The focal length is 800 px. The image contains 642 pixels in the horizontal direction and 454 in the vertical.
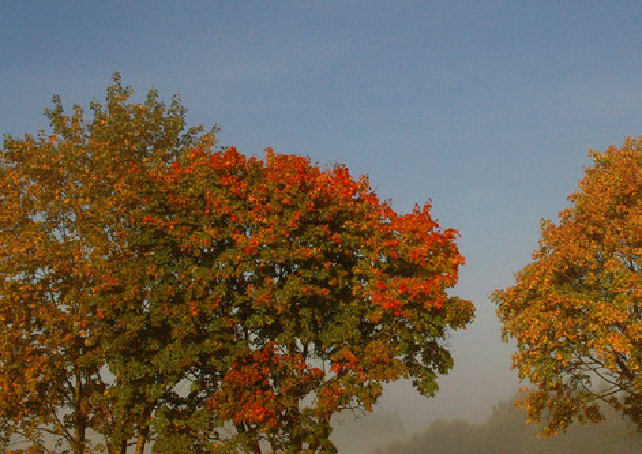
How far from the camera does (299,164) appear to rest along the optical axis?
73.6ft

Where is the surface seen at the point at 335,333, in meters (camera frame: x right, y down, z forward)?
(0.42, 2.87, 21.51)

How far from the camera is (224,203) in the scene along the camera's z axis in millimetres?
21627

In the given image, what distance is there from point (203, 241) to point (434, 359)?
7.25m

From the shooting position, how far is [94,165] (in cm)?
2538

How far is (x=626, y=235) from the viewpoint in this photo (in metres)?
22.5

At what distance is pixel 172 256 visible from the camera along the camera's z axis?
73.2 ft

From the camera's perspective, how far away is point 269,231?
21349 millimetres

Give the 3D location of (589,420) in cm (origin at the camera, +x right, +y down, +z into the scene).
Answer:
(893, 648, 2552)

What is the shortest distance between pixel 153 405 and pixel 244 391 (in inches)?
121

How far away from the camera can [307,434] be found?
2181 cm

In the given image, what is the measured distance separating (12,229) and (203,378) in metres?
7.03

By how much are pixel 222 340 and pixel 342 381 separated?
3371mm

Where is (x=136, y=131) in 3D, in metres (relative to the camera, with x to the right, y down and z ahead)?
(-5.78, -3.03, 26.55)

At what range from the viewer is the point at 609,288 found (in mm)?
21843

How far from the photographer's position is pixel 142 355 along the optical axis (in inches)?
880

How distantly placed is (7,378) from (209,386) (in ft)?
17.6

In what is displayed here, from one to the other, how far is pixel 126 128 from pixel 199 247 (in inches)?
259
